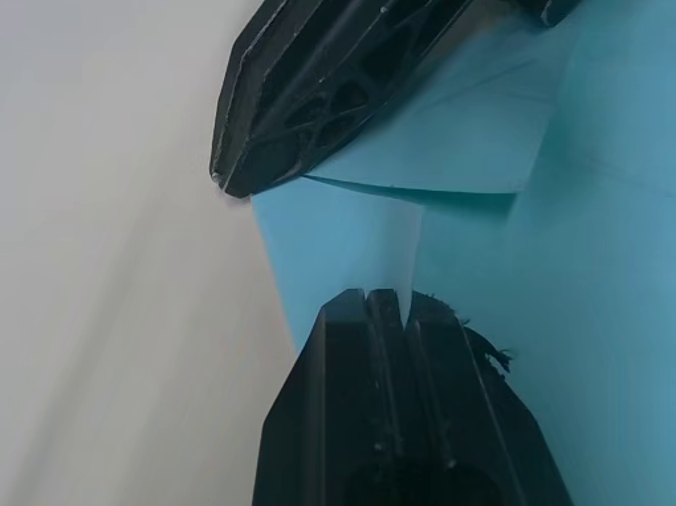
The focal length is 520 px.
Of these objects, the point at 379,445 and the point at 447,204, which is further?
the point at 447,204

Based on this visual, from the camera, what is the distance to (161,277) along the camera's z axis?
120mm

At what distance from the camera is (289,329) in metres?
0.101

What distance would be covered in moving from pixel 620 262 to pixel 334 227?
0.174 ft

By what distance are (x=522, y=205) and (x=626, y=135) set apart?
0.025m

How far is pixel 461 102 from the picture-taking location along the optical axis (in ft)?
0.360

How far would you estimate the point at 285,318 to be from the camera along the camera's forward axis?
10.2cm

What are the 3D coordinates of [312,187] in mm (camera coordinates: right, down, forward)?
(-6, -14, 112)

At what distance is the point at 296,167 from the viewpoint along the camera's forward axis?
0.110 meters

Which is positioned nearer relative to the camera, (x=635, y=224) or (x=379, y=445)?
(x=379, y=445)

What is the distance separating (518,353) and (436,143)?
0.148ft

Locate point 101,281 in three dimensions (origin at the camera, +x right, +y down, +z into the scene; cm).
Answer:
(-5.7, 0.7, 12.5)

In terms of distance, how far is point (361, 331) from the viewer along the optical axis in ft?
0.236

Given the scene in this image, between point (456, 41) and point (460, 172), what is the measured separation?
0.106ft

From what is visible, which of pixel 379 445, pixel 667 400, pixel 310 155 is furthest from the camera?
pixel 310 155

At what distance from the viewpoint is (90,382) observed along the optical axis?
0.113m

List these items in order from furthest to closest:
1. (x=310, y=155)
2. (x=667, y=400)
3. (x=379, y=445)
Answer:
1. (x=310, y=155)
2. (x=667, y=400)
3. (x=379, y=445)

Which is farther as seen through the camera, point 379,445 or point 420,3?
point 420,3

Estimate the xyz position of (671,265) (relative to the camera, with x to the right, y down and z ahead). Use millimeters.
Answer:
(57, 2, 89)

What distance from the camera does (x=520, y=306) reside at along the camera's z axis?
0.299 feet

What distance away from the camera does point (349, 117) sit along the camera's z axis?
104 mm
